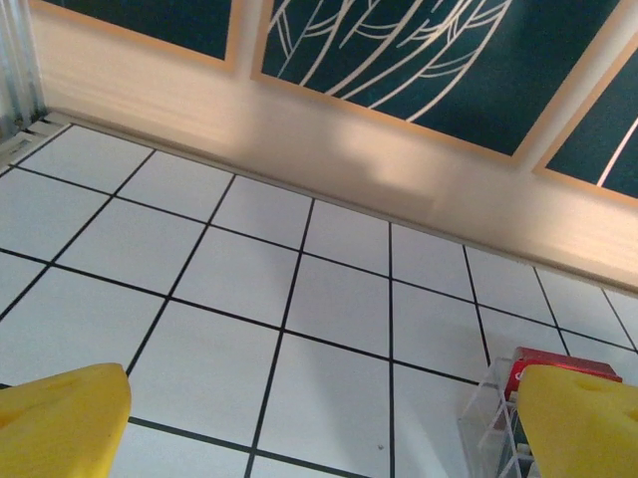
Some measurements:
What's the distance from my viewpoint to the point at (500, 453)?
=> 26.8cm
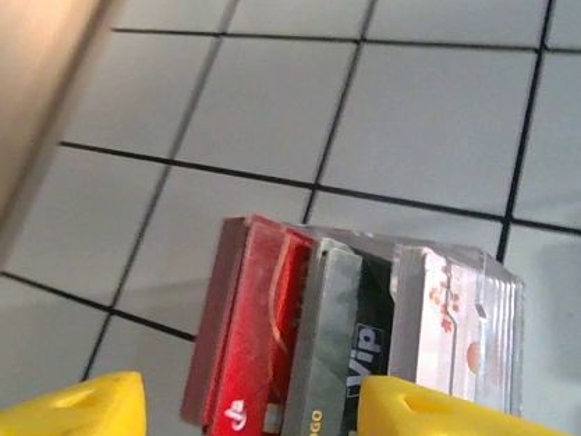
What's the distance from my viewpoint to the point at (192, 50)?
=> 37.9cm
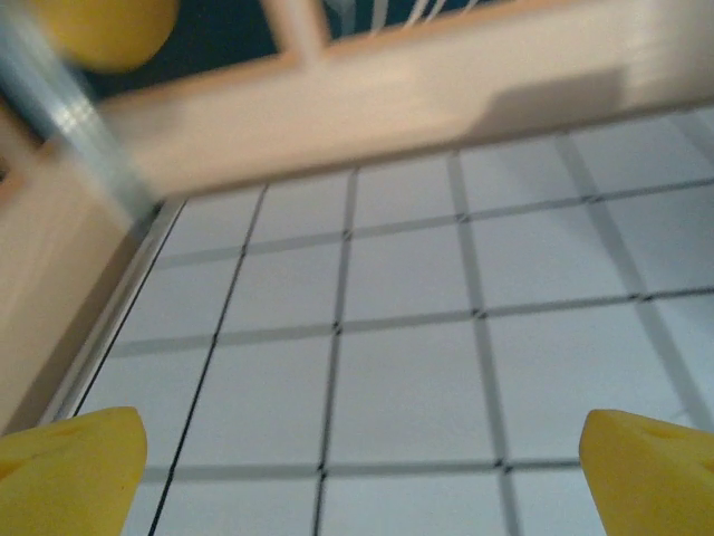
What's the distance from my viewpoint to the point at (585, 180)?
=> 36.2cm
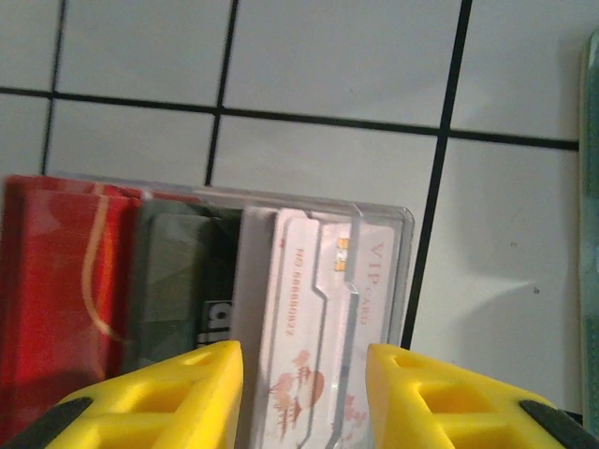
What's the distance from my viewpoint to the point at (462, 410)?
=> 7.4cm
